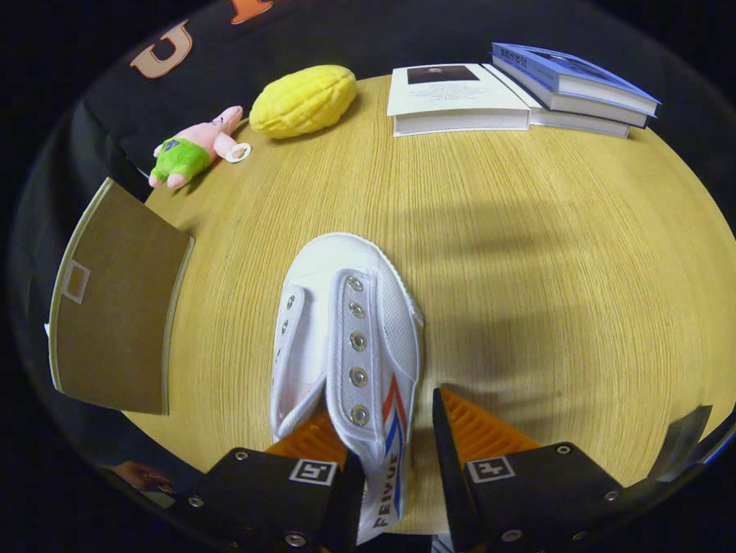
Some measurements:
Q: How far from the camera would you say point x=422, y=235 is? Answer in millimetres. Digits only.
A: 209
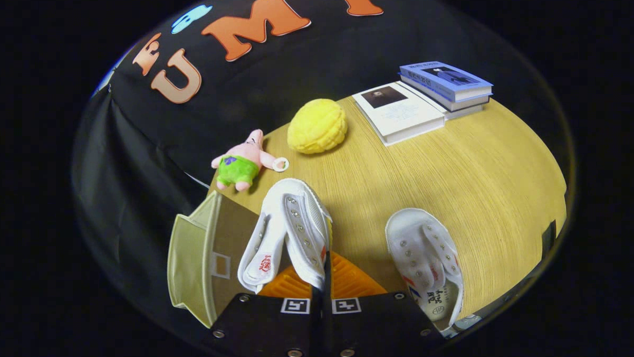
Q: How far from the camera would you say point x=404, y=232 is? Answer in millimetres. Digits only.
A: 197
